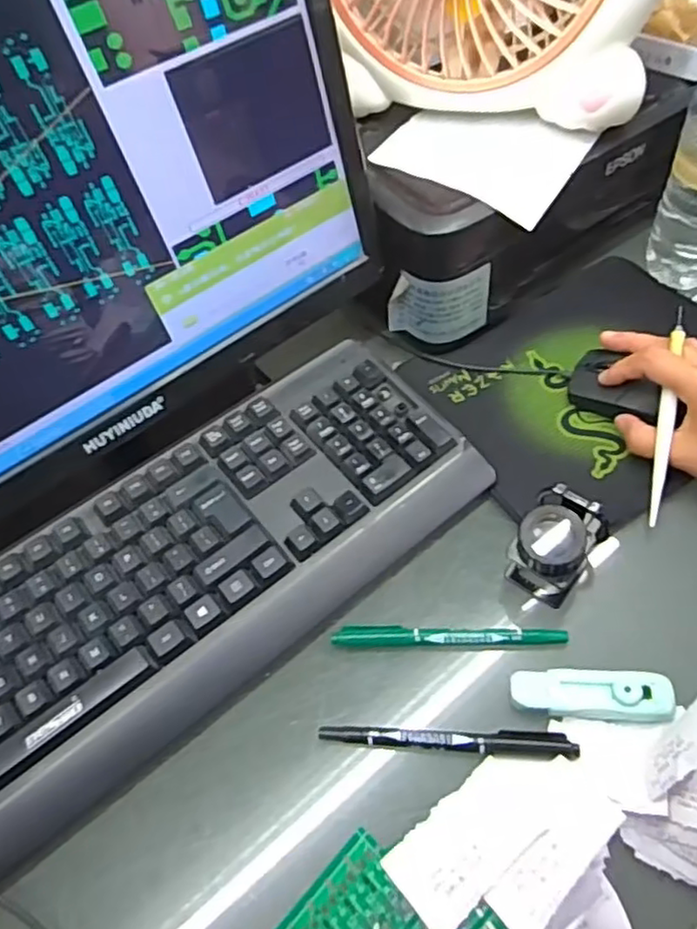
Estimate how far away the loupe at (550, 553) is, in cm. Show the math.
Opposite edges: (595, 501), (534, 598)
Physical size across the view ≈ 6.9 cm
Apparent size = √((595 − 534)² + (598 − 501)²) = 115 px
Focal length ≈ 670 px
Distance from the camera = focal length × physical size / apparent size = 670 × 6.9 / 115 = 40.2 cm
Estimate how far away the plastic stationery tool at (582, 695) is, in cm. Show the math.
Opposite edges: (510, 692), (676, 698)
Physical size across the view ≈ 9.1 cm
Apparent size = √((676 − 510)² + (698 − 692)²) = 166 px
Distance from the camera = focal length × physical size / apparent size = 670 × 9.1 / 166 = 36.7 cm
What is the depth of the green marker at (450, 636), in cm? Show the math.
Opposite edges: (331, 636), (569, 636)
Physical size across the view ≈ 14.2 cm
Apparent size = 569 − 331 = 238 px
Distance from the camera = focal length × physical size / apparent size = 670 × 14.2 / 238 = 40.0 cm
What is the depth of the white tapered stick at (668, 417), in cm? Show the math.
Opposite edges: (678, 306), (656, 525)
Physical size across the view ≈ 14.7 cm
Apparent size = √((678 − 656)² + (525 − 306)²) = 220 px
Distance from the camera = focal length × physical size / apparent size = 670 × 14.7 / 220 = 44.8 cm
